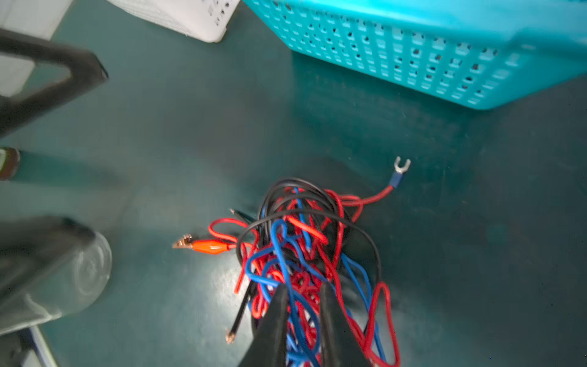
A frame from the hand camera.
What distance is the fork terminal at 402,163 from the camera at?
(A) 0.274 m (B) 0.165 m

B

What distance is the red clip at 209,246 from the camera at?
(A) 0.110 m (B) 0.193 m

B

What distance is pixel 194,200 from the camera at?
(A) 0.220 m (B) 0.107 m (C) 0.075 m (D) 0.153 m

A

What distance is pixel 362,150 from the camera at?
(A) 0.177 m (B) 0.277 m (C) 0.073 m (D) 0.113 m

A

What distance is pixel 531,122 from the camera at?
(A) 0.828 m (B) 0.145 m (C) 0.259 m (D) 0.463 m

B

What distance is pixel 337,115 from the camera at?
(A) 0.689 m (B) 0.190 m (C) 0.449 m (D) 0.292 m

B

